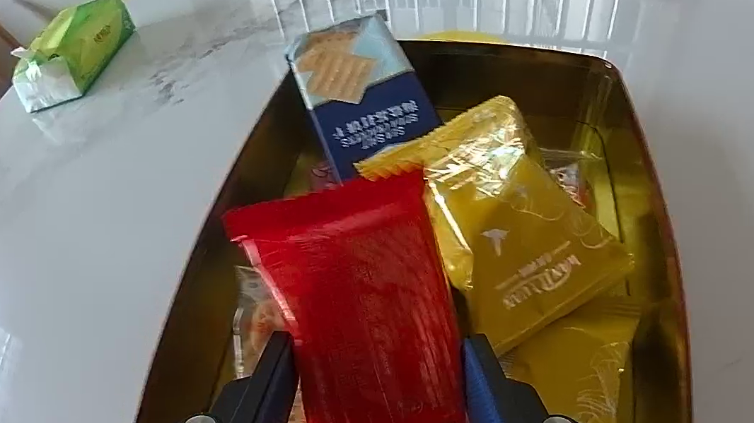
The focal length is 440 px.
> Which side of the yellow packet near (525, 256) is the midpoint between the blue packet near (360, 87) and the yellow packet near (525, 256), right or left?
left
> To stack the blue packet near (360, 87) on top of the yellow packet near (525, 256), which way across the picture must the blue packet near (360, 87) be moved, left or right?
right
> Suppose the picture is drawn on a screen starting at its bottom row. Which shows up first, the blue packet near (360, 87) or the yellow packet near (525, 256)?
the yellow packet
